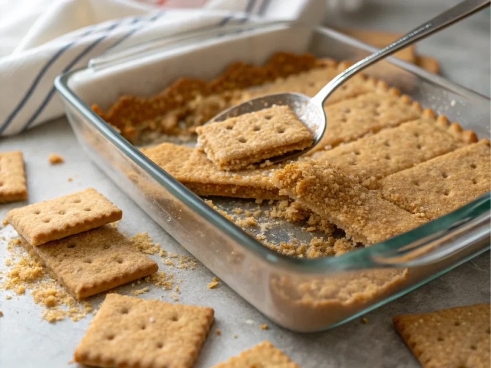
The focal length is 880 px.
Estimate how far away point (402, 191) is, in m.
0.436
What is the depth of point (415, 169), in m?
0.451
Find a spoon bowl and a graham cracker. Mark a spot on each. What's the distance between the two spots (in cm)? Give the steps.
Spoon bowl: at (295, 105), depth ≈ 48.7 cm
Graham cracker: at (397, 148), depth ≈ 46.9 cm
Offset across the image ≈ 5.9 cm
Depth offset = 48.7 - 46.9 = 1.8 cm
Straight-line distance = sqrt(offset across the image^2 + depth offset^2) = sqrt(5.9^2 + 1.8^2) = 6.2 cm
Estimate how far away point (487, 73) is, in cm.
59.7
